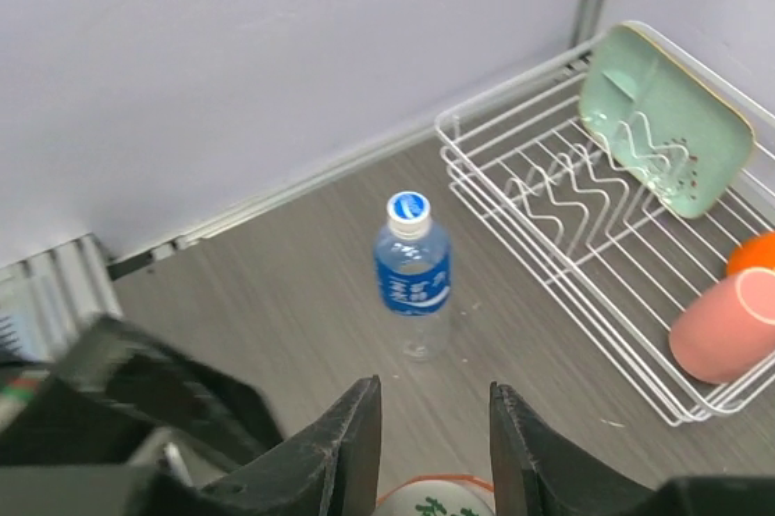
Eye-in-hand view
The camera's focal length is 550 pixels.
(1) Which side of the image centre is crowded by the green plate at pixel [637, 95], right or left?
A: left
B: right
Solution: B
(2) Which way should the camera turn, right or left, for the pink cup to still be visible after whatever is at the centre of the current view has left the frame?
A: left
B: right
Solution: B
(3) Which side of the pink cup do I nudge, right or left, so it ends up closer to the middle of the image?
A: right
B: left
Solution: A
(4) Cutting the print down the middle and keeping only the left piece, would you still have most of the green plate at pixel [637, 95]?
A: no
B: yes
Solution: A
